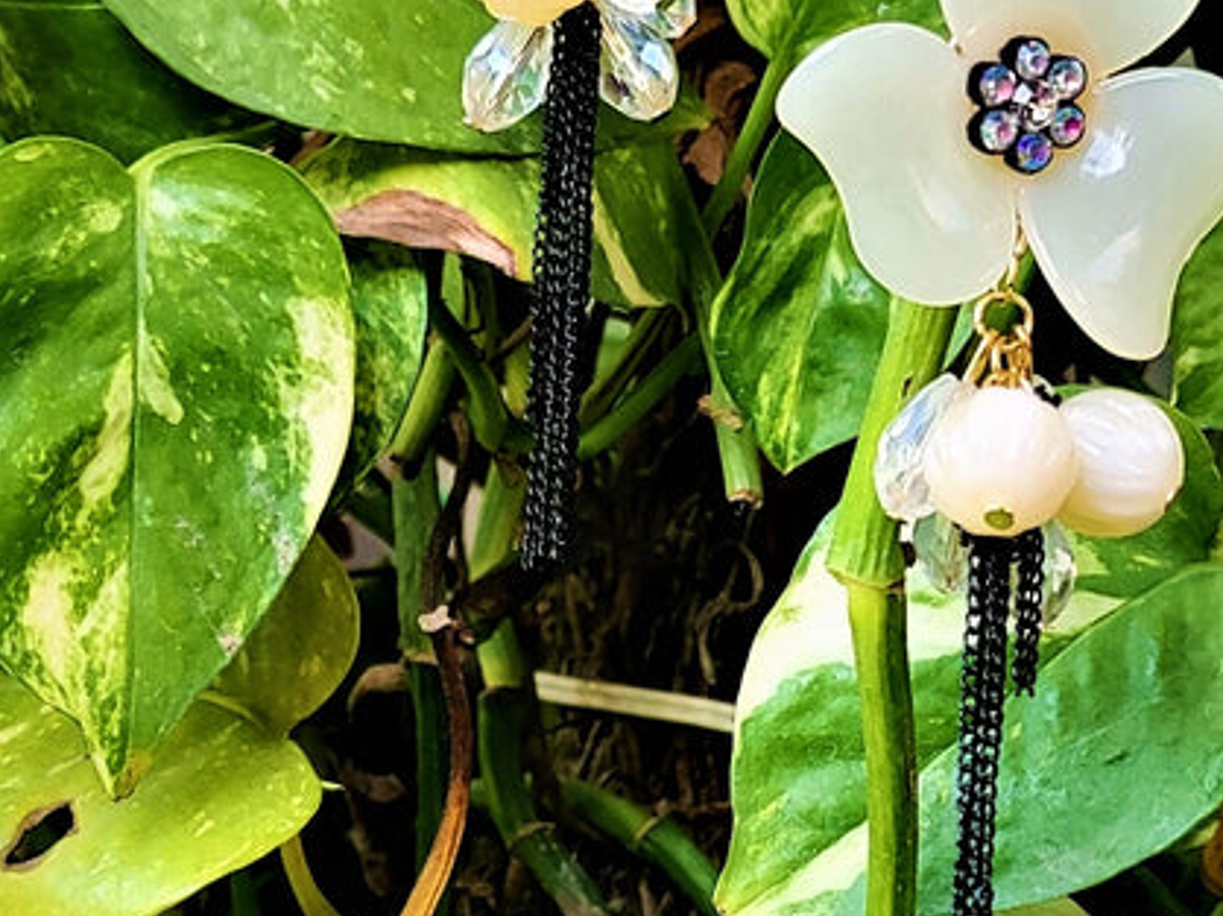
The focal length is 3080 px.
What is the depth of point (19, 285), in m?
0.267
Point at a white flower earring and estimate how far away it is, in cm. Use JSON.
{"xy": [1086, 232], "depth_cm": 22.8}
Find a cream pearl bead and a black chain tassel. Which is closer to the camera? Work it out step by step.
Cream pearl bead: at (999, 460), depth ~ 21.7 cm
Black chain tassel: at (563, 285), depth ~ 25.4 cm
Depths: 21.7 < 25.4
Closer: cream pearl bead
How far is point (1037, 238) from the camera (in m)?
0.227
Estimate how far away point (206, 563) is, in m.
0.263
